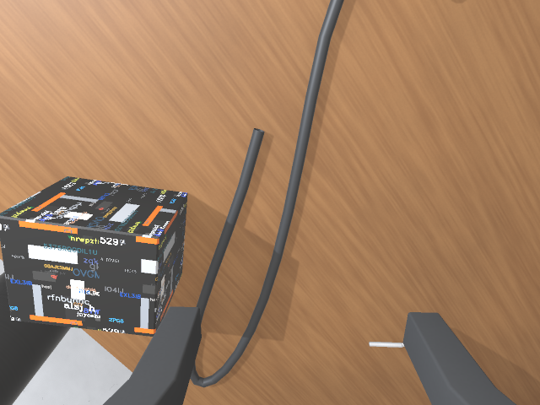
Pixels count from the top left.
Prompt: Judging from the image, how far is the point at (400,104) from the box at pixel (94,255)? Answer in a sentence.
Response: Measured in 3D, the distance from the point at (400,104) to the box at pixel (94,255) is 17.1 cm.

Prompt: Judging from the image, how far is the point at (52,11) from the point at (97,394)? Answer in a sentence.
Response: Measured in 3D, the distance from the point at (52,11) to the point at (97,394) is 62.9 cm.

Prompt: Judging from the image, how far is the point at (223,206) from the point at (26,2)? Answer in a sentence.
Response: Measured in 3D, the distance from the point at (223,206) to the point at (26,2) is 14.2 cm.

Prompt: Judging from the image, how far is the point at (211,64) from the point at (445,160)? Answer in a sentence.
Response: Measured in 3D, the distance from the point at (211,64) to the point at (445,160) is 14.1 cm.

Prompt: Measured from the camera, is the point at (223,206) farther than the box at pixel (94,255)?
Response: Yes.

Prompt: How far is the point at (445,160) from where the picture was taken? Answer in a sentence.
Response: The z-distance from the camera to the point at (445,160) is 20.5 cm.

